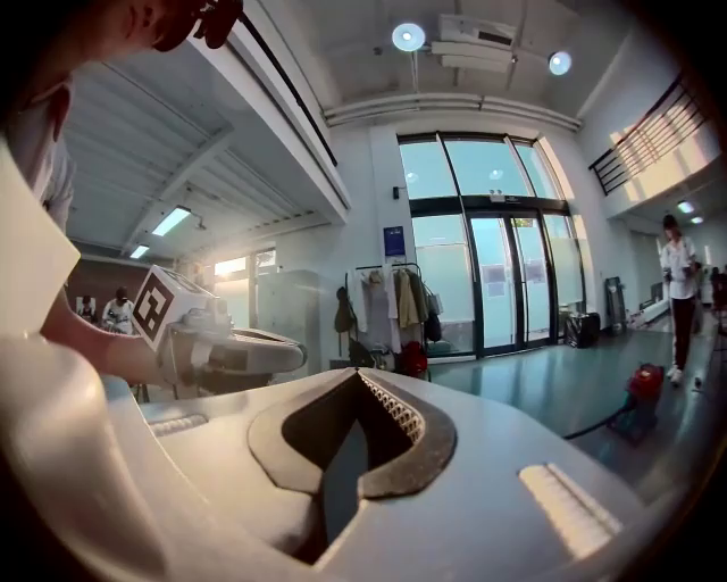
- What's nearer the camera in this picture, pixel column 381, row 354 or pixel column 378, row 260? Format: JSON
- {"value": "pixel column 381, row 354"}
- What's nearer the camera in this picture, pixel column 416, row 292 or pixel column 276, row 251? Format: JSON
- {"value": "pixel column 416, row 292"}
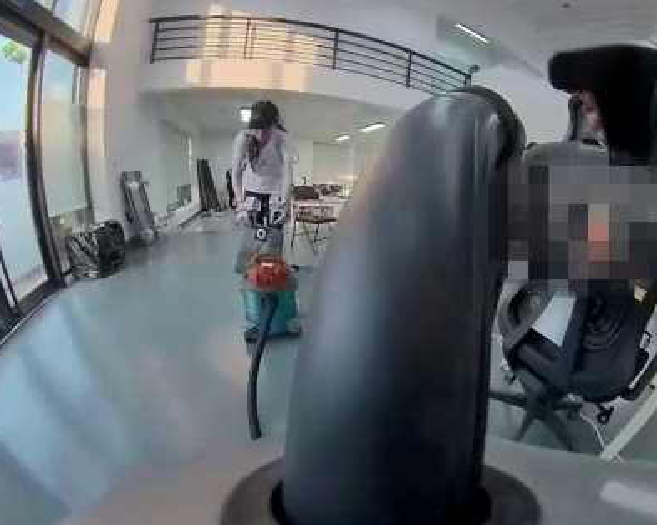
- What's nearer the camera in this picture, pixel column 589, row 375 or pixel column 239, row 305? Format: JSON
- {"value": "pixel column 589, row 375"}
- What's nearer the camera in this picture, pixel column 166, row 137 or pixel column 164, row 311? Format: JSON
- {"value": "pixel column 164, row 311"}
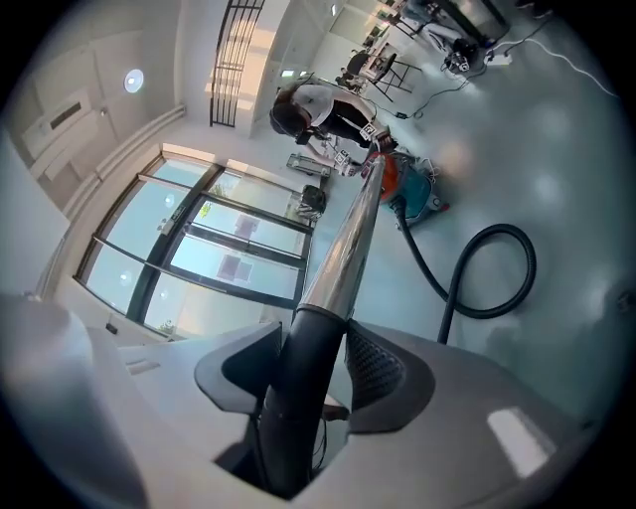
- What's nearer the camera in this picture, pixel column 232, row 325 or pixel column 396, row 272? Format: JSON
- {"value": "pixel column 396, row 272"}
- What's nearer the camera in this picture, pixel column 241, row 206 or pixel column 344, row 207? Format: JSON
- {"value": "pixel column 344, row 207"}
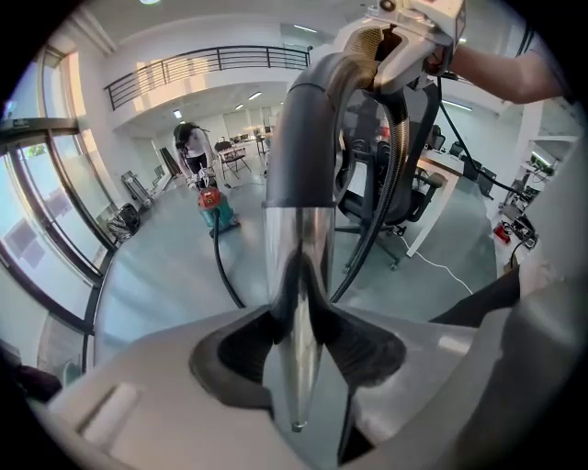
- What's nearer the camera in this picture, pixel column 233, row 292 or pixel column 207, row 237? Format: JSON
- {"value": "pixel column 233, row 292"}
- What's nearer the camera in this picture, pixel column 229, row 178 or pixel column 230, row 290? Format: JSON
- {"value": "pixel column 230, row 290"}
